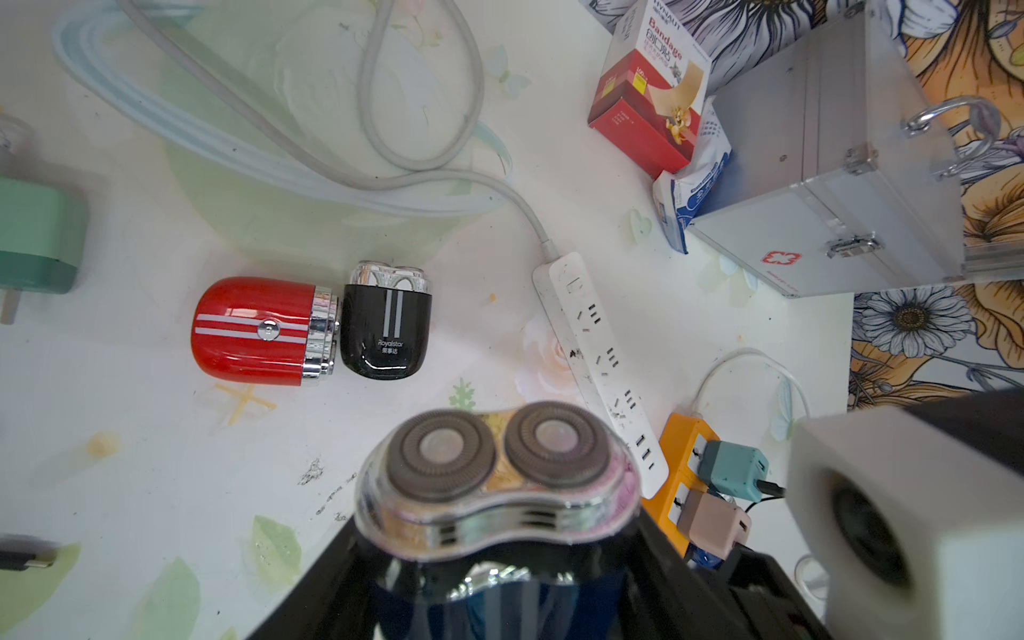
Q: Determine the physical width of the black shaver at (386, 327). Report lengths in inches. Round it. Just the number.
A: 2
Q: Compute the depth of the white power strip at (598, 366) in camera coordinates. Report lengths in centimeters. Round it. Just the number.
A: 31
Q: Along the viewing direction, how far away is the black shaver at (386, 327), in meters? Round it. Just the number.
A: 0.22
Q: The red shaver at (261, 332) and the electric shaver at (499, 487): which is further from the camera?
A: red shaver
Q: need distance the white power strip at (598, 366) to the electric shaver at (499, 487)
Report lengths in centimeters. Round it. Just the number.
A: 26
